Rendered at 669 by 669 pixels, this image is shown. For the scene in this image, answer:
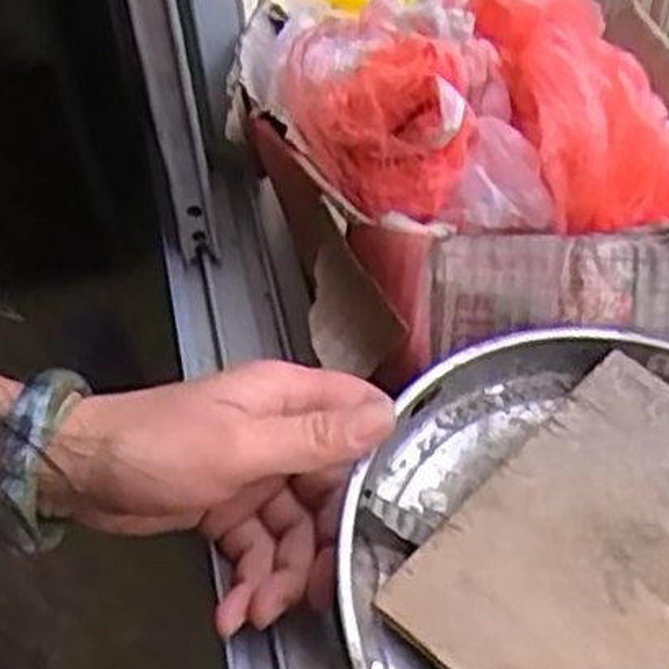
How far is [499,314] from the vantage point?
1.578 feet

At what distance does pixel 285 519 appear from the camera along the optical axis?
1.439ft

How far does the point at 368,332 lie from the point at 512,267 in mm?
71

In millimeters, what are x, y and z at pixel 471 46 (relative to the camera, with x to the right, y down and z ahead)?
(62, -131, 492)

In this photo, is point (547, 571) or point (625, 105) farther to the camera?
point (625, 105)

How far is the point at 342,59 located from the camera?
0.486m

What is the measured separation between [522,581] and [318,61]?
0.248 meters

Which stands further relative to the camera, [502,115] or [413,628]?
[502,115]

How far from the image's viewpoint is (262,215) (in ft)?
1.914

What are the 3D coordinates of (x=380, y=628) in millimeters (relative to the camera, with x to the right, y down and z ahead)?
(16, 100, 380)

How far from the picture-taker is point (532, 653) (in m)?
0.366

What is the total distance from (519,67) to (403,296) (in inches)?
4.95

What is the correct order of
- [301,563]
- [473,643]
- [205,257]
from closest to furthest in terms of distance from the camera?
[473,643] < [301,563] < [205,257]

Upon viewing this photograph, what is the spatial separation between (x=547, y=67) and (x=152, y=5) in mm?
173

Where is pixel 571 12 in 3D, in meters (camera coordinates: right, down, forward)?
(0.109, -0.149, 0.498)

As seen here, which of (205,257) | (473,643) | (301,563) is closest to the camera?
(473,643)

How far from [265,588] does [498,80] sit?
9.79 inches

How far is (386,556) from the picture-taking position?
0.404 metres

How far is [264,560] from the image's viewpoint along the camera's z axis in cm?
43.3

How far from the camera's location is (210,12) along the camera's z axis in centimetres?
52.2

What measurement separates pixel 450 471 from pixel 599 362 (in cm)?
8.3

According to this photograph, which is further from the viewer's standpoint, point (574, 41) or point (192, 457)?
point (574, 41)

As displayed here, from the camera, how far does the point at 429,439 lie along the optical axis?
44.7 cm
